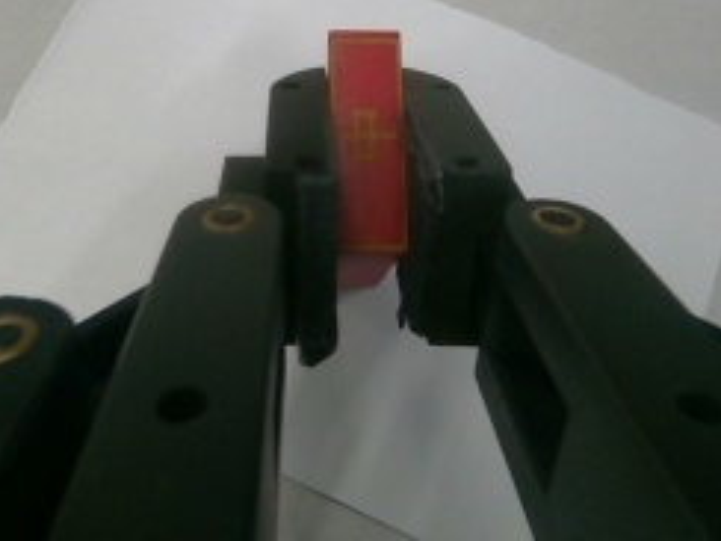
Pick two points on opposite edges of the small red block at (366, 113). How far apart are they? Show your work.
Physical size: about 3.7 cm
Opposite edges: (363, 29), (371, 251)
Apparent size = sqrt((371 - 363)^2 + (251 - 29)^2) = 222 px
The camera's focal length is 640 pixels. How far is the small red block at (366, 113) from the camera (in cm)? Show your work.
Distance from the camera = focal length * physical size / apparent size = 640 * 3.7 / 222 = 10.7 cm
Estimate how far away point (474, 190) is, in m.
0.085
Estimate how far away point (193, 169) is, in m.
0.130
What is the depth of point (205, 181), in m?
0.130
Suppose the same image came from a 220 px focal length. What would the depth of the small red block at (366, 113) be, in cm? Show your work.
Distance from the camera = focal length * physical size / apparent size = 220 * 3.7 / 222 = 3.7 cm
